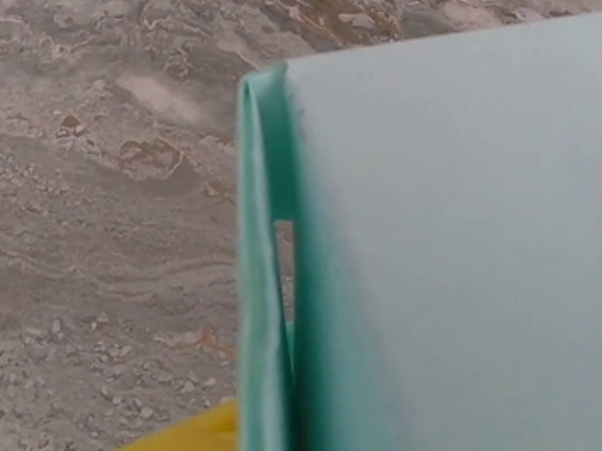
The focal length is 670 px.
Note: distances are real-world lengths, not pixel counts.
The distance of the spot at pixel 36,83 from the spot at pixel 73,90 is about 1.3 cm.
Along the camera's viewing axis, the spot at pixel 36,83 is 23.6 cm out.
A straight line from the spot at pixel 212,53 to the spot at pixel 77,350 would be 12.4 cm long.
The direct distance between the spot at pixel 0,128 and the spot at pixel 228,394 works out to 11.8 cm.
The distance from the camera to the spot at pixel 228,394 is 21.3 cm.
